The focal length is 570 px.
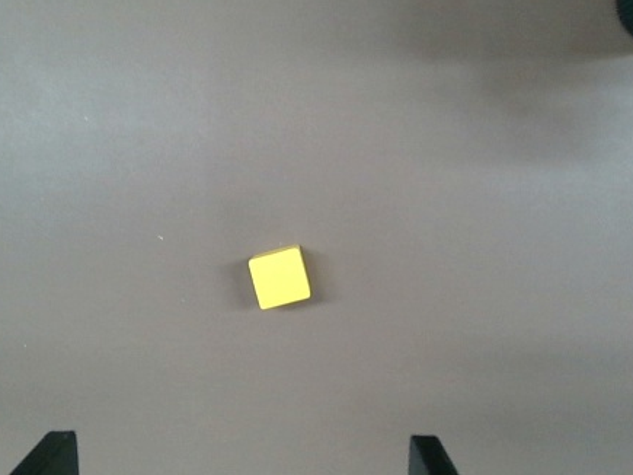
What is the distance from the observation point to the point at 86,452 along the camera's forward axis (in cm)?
58.4

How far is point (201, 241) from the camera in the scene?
1.886 ft

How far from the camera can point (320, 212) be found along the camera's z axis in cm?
57.6

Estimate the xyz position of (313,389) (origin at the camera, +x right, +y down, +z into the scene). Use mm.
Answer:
(-4, 159, 586)

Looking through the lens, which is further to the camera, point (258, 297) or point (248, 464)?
point (248, 464)

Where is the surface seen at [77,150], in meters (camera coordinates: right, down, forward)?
(-0.245, -0.089, 0.565)

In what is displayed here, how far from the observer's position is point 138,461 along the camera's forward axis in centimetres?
58.6

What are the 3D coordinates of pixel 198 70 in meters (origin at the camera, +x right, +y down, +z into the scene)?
(-0.119, -0.168, 0.563)

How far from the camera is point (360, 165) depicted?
57.4cm

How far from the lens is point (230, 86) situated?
1.854 feet

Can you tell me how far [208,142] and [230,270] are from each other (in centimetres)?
13.2

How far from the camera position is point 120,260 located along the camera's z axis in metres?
0.573

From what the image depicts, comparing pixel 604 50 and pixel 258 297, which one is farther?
pixel 604 50

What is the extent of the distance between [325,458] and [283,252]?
22.9cm

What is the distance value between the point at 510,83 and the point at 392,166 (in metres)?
0.142

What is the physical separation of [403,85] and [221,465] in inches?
17.18

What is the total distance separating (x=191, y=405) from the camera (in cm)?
58.4

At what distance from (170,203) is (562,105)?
406 millimetres

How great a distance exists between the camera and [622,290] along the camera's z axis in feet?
1.926

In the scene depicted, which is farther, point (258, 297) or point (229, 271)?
point (229, 271)

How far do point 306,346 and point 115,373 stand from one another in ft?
0.667
